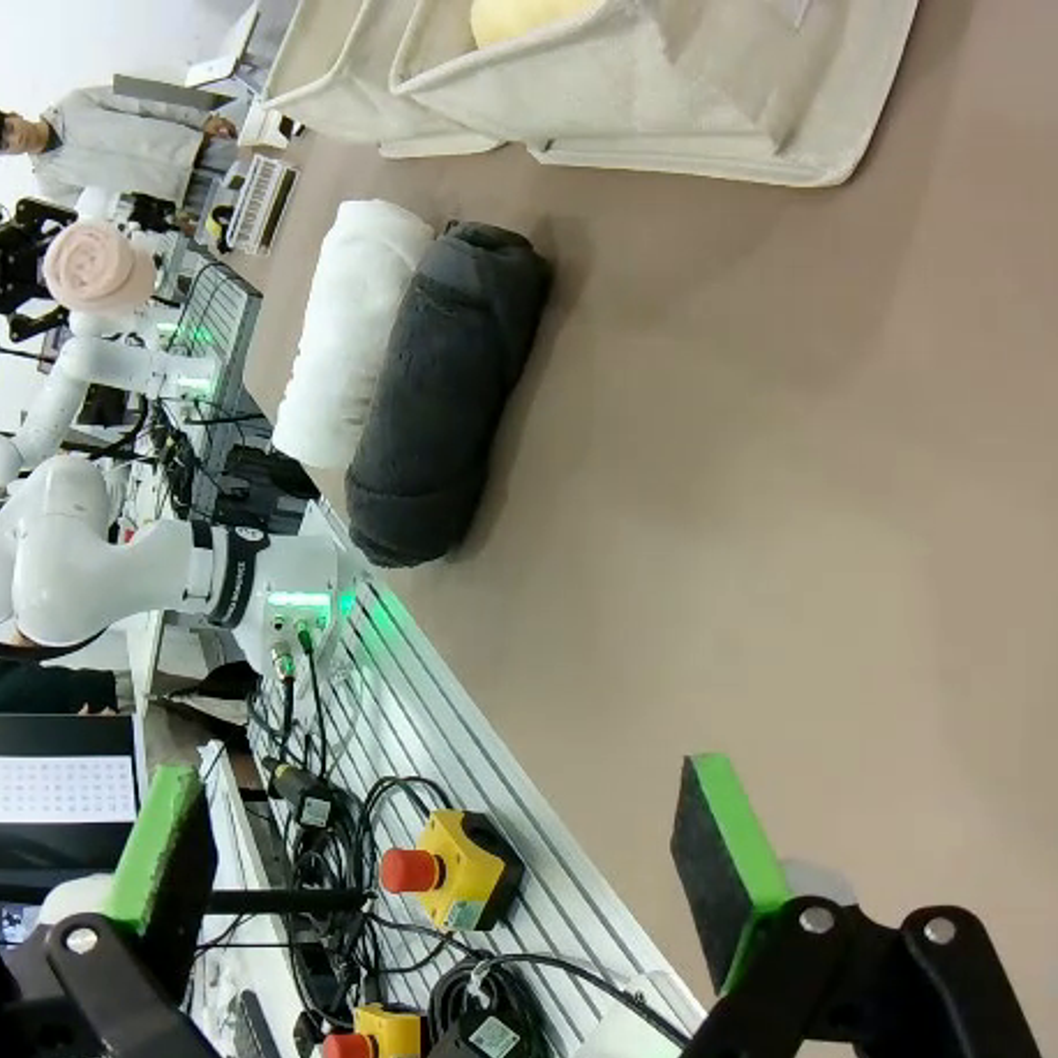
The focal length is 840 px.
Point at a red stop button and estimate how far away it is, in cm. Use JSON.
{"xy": [419, 872], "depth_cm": 63.4}
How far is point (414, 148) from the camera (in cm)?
67.5
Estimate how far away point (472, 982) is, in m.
0.65
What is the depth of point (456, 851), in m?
0.65
